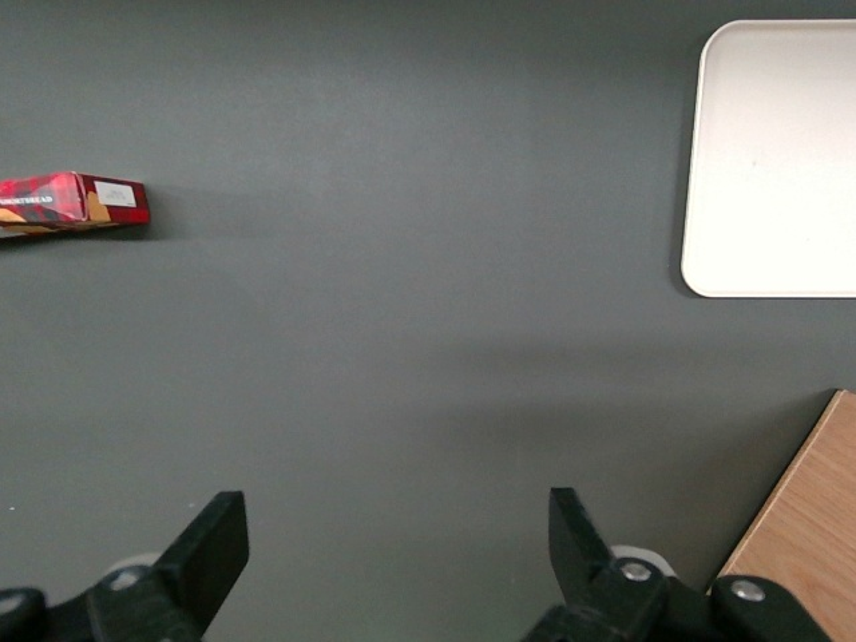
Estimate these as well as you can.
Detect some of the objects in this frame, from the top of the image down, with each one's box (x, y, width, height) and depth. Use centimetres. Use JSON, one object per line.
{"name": "white tray", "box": [682, 20, 174, 277], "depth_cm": 52.8}
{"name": "red snack box", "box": [0, 173, 150, 65], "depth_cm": 44.3}
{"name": "brown wooden box", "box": [721, 391, 135, 251], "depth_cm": 51.1}

